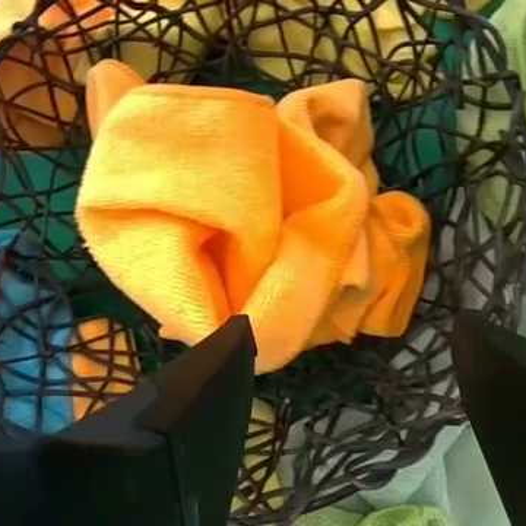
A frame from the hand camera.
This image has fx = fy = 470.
1. Euclidean distance, fingertips → the orange towel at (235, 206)?
Roughly 0.107 meters
